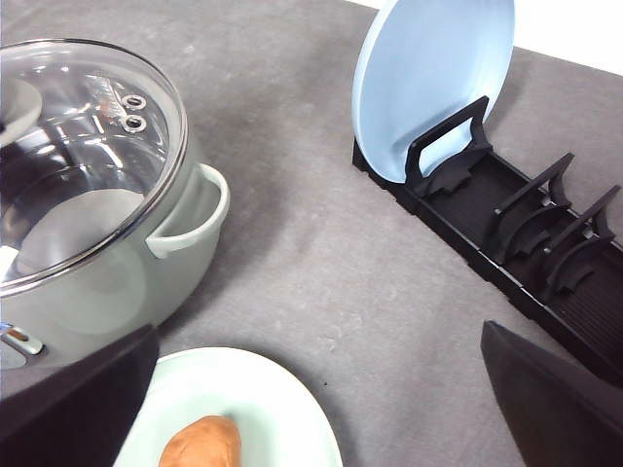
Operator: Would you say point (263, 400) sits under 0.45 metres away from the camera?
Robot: yes
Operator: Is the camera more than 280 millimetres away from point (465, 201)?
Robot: yes
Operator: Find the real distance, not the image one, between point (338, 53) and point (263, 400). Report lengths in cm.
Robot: 45.3 centimetres
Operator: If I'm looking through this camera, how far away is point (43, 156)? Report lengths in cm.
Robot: 40.6 centimetres
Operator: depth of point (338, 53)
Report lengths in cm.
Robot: 59.4 centimetres
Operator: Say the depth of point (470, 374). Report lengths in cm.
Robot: 36.1 centimetres
